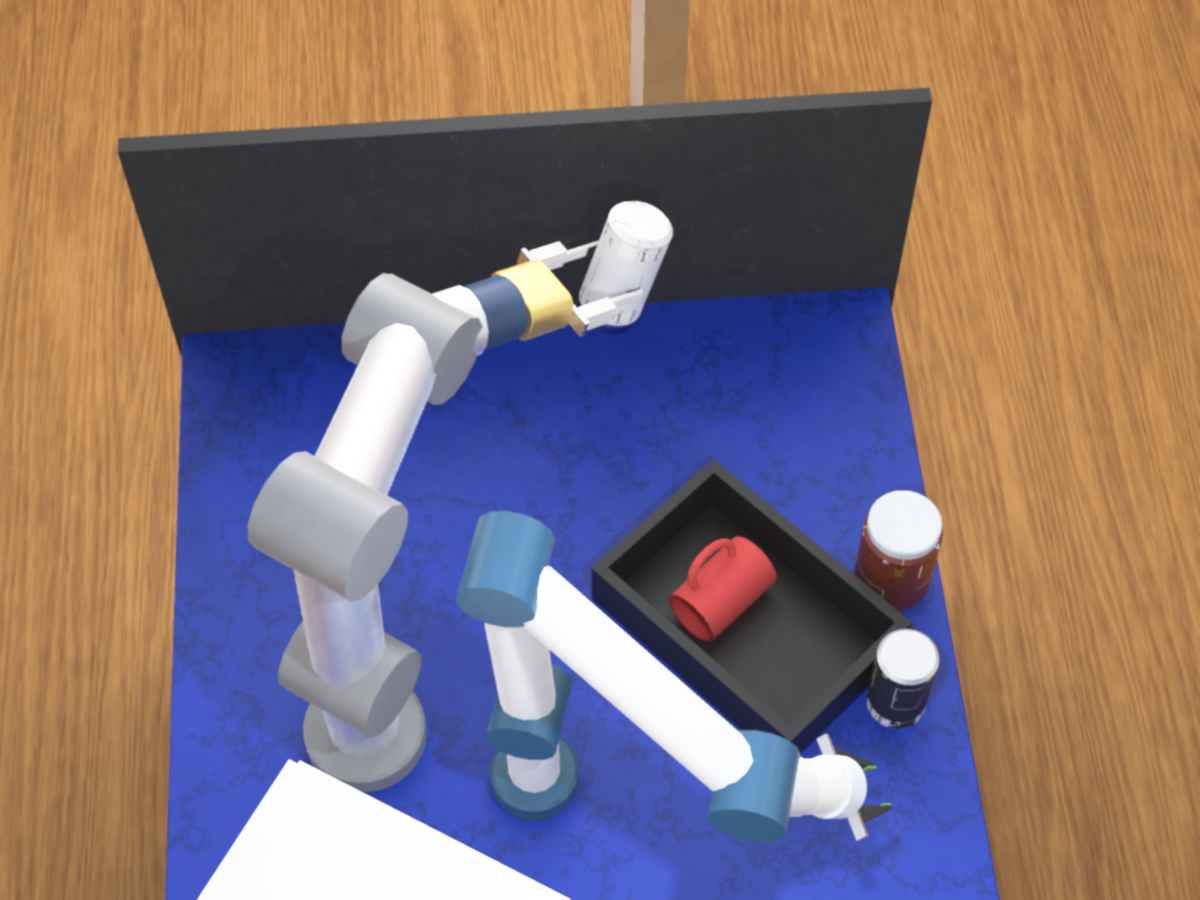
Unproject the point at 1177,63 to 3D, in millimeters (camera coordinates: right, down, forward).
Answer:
(1030, -689, 3776)

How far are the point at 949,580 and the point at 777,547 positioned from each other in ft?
2.847

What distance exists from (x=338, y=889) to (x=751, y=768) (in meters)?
0.419

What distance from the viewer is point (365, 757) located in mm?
2297

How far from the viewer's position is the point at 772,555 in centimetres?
246.1

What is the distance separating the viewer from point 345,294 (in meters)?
2.587

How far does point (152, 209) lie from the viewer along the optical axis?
241.8 cm

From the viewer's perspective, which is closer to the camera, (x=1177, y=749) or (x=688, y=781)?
(x=688, y=781)

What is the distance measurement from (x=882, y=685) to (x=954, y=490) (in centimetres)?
108.7

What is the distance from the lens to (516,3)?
3.857 m

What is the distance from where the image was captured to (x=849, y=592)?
2.372 metres

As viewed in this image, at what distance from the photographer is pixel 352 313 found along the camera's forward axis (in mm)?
2186

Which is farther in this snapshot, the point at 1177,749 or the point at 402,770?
the point at 1177,749

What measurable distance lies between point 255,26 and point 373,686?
2.008m

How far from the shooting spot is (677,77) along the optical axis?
3367mm

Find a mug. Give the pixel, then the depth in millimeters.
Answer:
(721, 586), 2363 millimeters

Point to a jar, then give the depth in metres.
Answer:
[900,548], 2.313 metres

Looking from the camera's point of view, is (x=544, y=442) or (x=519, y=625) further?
(x=544, y=442)

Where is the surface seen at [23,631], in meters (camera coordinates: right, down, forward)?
(-0.871, 0.274, 3.198)
